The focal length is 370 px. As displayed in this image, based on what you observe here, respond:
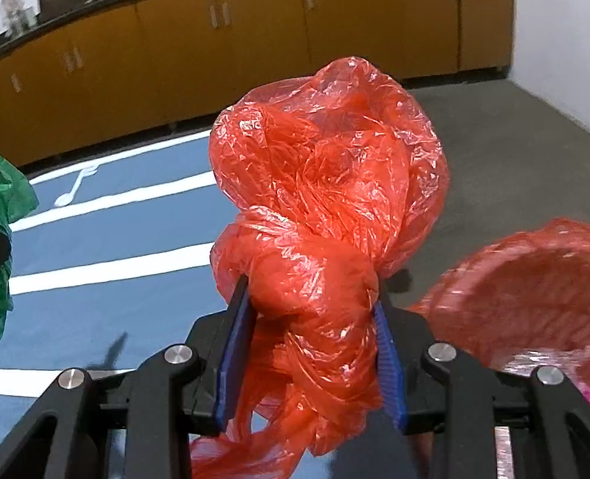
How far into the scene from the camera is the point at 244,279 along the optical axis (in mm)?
113

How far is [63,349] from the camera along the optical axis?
257 mm

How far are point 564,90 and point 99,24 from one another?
2194mm

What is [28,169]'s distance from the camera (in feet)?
5.597

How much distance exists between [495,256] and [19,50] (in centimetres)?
202.0

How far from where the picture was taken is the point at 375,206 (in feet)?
0.398

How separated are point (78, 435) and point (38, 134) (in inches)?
81.93

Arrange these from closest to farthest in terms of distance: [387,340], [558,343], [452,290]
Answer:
[387,340]
[452,290]
[558,343]

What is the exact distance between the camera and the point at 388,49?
1.539m

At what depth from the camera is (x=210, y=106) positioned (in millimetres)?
1635

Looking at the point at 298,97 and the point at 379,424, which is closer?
the point at 298,97

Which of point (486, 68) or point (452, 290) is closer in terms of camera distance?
point (452, 290)

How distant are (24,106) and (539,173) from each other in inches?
92.66

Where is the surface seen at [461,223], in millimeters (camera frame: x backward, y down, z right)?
(-995, -37, 482)

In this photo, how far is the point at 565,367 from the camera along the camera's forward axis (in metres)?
0.290

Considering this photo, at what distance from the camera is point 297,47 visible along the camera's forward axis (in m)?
1.499

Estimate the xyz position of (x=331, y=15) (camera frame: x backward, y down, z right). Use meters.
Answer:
(-1.407, -0.989, 0.156)

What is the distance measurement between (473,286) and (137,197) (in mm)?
372

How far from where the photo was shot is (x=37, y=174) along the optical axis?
5.415ft

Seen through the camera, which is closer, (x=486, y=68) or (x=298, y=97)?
(x=298, y=97)

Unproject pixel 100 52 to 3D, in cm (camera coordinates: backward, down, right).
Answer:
(-135.8, -82.6, -91.2)

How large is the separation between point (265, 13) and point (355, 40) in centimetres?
43.7

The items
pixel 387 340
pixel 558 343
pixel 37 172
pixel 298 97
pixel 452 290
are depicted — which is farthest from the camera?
pixel 37 172
